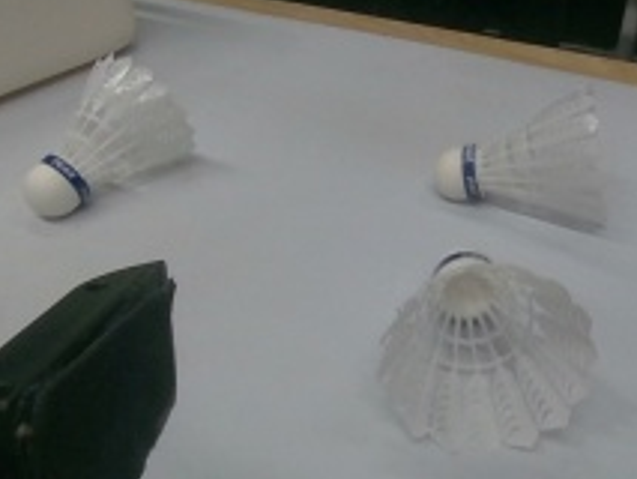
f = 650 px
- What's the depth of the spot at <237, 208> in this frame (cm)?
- The depth is 32.5 cm.
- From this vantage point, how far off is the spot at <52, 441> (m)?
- It's about 0.066 m away.
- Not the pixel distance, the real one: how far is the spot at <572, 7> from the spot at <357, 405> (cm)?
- They're about 176.7 cm apart.
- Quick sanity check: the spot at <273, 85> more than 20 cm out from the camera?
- Yes
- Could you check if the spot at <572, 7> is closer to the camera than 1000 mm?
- No
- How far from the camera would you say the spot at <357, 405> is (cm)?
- About 22.2 cm from the camera.
